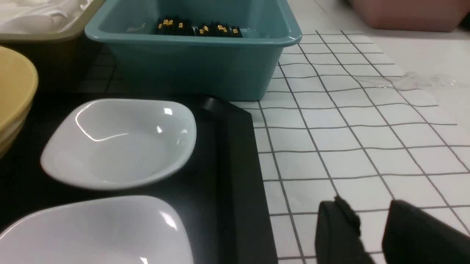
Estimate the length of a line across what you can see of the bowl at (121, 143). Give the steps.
True size ≈ 13.0 cm
Edge pixels: (46, 144), (194, 144)
Size in the image = 194 - 46 = 148 px
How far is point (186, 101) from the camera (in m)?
0.389
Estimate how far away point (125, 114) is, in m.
0.338
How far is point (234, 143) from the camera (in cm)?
30.0
